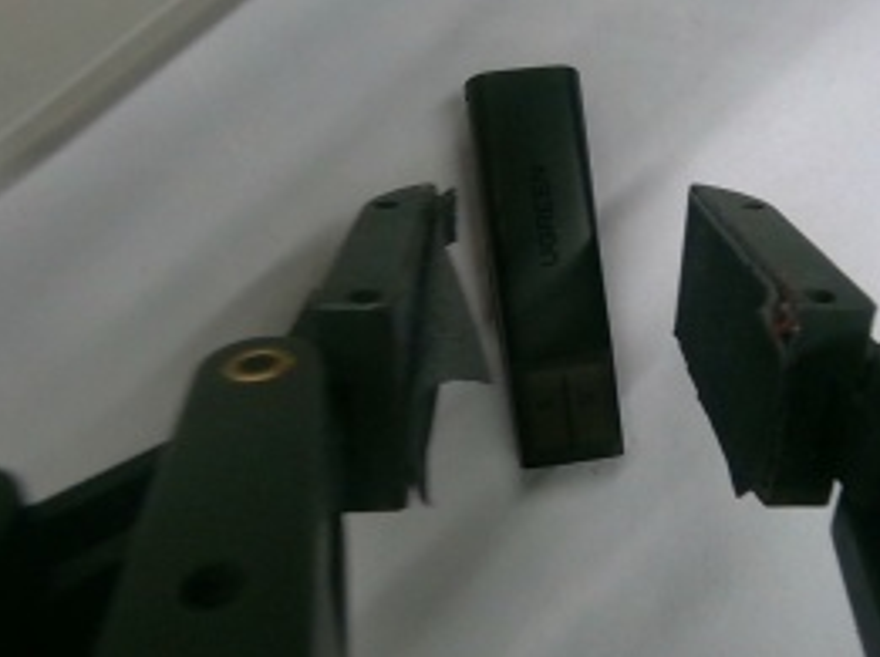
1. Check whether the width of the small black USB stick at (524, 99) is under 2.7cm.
Yep.
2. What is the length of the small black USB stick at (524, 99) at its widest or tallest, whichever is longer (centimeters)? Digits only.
6.1
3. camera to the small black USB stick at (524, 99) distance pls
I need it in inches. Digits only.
4.5
